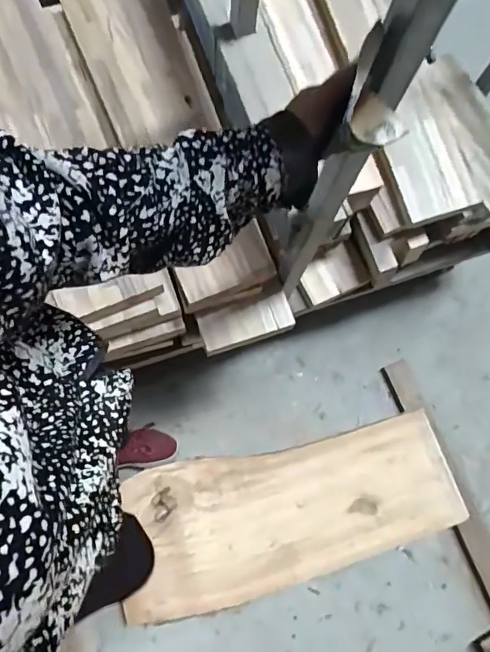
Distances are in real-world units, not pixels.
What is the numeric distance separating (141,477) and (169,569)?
0.700ft

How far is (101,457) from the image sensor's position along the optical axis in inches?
13.04

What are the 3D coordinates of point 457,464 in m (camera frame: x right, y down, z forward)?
(0.532, 0.347, 1.193)

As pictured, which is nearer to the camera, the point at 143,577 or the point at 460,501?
the point at 143,577

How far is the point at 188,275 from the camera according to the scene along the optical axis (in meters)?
0.716

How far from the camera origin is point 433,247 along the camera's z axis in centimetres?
111.8

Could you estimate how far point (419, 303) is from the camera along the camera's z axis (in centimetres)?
135.4

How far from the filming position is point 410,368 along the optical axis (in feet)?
4.265

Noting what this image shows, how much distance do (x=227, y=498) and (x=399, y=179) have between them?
80.5 centimetres

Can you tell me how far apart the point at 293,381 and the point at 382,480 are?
0.327 m

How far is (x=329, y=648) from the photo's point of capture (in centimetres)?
110.6

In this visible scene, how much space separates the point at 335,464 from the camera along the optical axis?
1.153 metres

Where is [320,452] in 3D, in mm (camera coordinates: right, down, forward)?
(183, 309, 1158)

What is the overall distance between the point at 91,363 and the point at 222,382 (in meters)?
0.900

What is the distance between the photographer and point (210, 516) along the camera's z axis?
1.122 metres

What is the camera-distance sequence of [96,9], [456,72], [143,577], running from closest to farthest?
[143,577], [96,9], [456,72]

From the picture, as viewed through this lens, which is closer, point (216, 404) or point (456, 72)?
point (456, 72)

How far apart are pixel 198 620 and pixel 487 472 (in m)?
0.823

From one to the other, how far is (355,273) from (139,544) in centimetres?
69.5

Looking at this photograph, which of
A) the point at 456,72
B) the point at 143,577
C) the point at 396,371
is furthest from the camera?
the point at 396,371

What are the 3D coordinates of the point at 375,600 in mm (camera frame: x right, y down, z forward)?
(315, 662, 1146)

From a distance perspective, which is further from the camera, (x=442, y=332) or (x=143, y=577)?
(x=442, y=332)

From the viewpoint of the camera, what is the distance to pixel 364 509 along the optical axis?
1130 millimetres
